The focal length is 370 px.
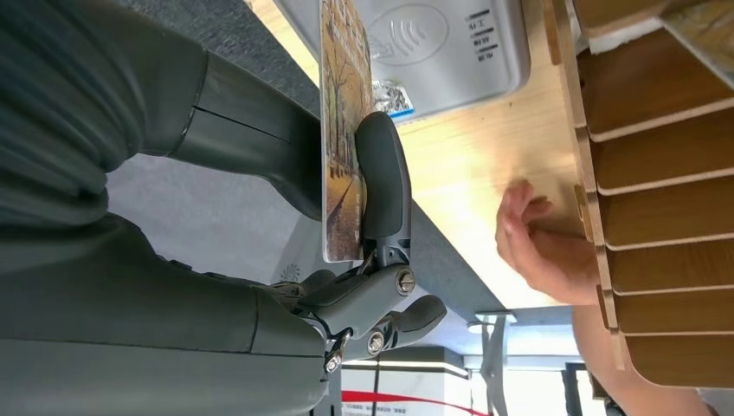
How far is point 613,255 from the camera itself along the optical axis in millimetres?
168

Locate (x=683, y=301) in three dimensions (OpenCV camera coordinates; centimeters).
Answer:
(14.2, 3.9, 16.5)

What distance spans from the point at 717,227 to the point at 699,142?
0.101 ft

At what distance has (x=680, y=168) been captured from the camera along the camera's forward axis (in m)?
0.124

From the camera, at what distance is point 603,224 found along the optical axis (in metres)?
0.152

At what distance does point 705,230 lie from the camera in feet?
0.430

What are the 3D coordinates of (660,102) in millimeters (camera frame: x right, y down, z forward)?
(96, -36, 120)

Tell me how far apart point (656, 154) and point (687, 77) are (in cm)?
2.6

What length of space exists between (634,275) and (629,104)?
0.079 m

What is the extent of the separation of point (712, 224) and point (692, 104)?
0.047 meters

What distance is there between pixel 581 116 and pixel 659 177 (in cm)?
3.5

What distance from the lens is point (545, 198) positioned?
0.985 ft

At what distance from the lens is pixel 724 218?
0.129 metres

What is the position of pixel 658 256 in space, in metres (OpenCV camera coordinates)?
(0.127, 0.019, 0.160)

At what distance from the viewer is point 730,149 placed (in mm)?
118

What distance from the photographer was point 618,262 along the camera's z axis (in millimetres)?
168

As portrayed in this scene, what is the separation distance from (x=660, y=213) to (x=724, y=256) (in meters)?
0.033

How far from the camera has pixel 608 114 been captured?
0.128 metres
